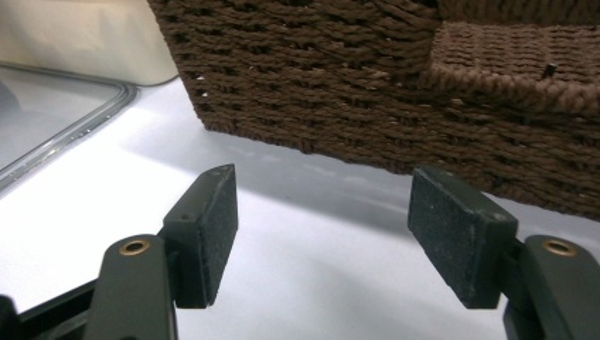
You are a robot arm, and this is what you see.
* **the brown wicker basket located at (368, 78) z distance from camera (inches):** 5.6
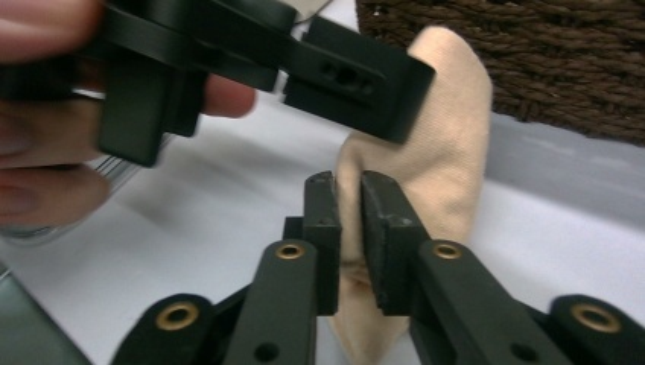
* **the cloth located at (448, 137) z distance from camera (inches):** 4.0
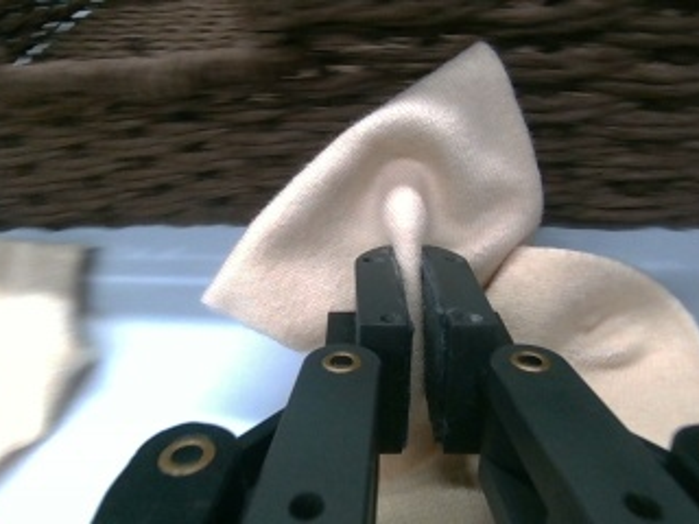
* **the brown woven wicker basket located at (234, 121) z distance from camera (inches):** 5.5
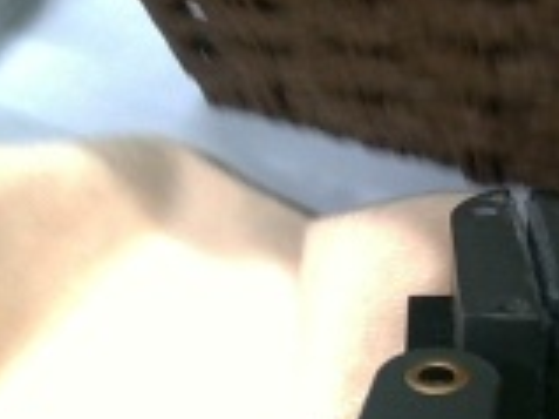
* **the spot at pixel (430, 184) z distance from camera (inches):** 6.2
